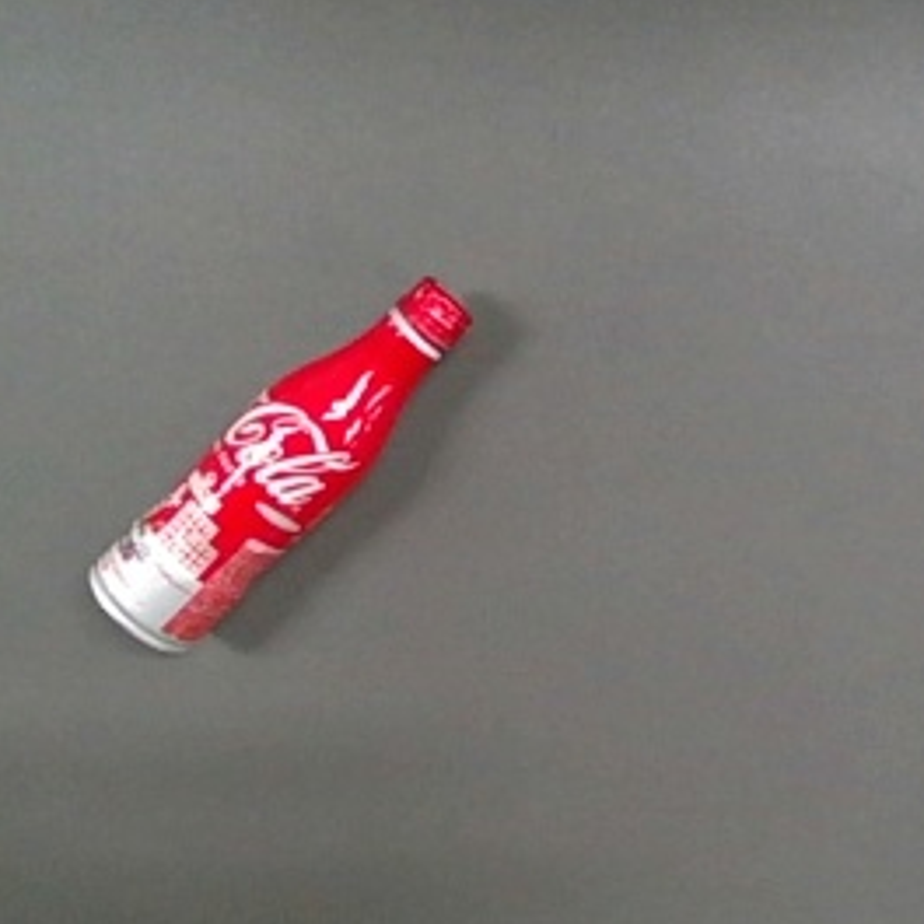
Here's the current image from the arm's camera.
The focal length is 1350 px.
The length of the bottle is what in metres?
Answer: about 0.190 metres
Compared to 0.03 metres, is the bottle wider?
Answer: yep
